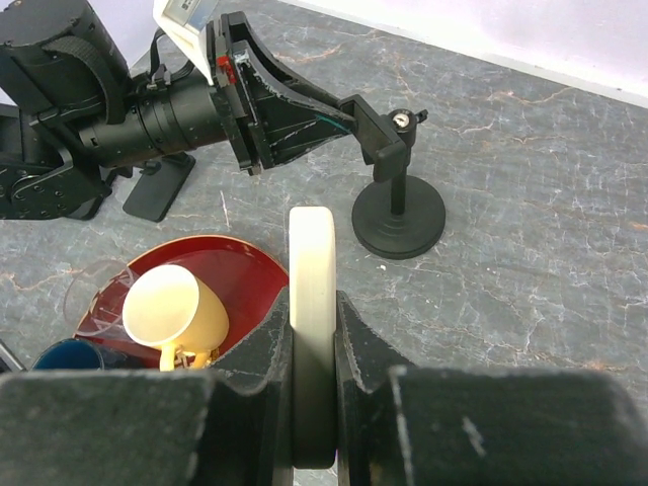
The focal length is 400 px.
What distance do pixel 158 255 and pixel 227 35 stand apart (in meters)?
0.326

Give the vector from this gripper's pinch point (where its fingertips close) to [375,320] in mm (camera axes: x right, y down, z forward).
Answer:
(61, 65, 294)

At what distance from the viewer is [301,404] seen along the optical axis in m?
0.100

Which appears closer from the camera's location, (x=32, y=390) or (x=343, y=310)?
(x=32, y=390)

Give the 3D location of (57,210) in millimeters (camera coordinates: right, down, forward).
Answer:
(-202, -26, 299)

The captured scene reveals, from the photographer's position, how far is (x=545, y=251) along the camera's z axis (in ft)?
1.441

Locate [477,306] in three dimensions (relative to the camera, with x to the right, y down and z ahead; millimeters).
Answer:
(169, 68, 429)

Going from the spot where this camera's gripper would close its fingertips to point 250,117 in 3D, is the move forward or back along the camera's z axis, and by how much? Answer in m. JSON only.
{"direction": "forward", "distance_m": 0.137}

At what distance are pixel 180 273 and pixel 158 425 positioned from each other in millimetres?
385

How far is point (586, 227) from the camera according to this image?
44.2 centimetres

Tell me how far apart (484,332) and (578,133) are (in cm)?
28.8

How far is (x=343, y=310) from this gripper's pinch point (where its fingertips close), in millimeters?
31

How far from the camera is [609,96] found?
0.515 meters

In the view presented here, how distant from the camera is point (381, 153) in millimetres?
307

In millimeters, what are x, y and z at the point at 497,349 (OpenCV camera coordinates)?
(181, 109, 406)

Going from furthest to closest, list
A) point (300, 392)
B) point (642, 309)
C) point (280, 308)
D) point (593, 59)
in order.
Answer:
point (593, 59)
point (642, 309)
point (280, 308)
point (300, 392)

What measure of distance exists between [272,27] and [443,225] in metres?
0.484

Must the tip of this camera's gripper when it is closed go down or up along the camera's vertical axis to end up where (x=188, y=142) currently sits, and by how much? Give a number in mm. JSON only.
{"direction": "up", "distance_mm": 97}

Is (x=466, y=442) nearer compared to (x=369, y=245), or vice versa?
(x=466, y=442)

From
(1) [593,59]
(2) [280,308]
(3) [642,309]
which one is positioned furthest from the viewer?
(1) [593,59]

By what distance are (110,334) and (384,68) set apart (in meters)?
0.522

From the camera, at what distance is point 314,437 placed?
3.92 inches

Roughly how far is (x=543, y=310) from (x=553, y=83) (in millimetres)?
322

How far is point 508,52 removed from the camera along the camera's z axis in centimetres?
57.5

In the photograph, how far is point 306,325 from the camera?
0.333ft

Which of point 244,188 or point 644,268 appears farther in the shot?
point 244,188

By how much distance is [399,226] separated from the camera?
467mm
